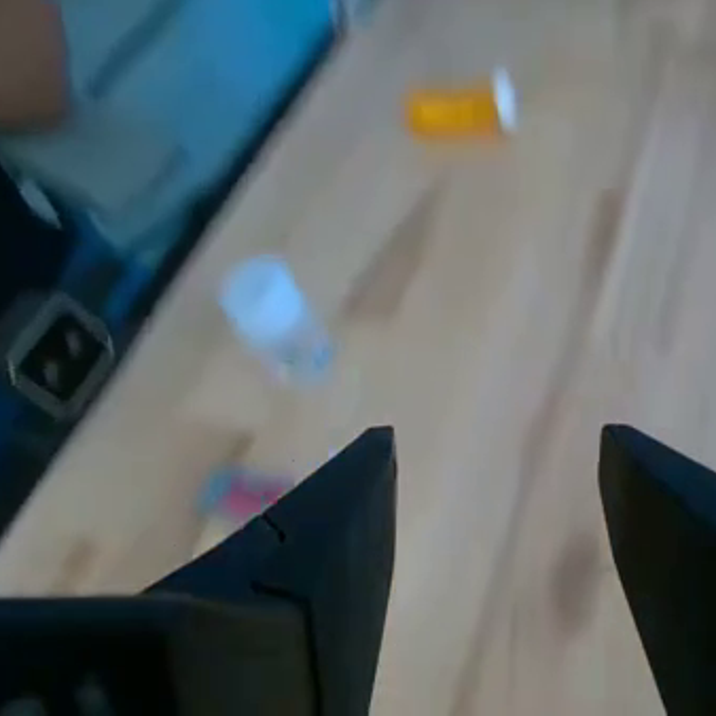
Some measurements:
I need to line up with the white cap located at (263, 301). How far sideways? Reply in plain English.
The lateral move that lines the hand up with the white cap located at (263, 301) is 3.4 inches to the left.

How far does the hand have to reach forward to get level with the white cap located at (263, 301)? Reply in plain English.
Along where the gripper points, the separation between its tips and the white cap located at (263, 301) is 7.0 inches.

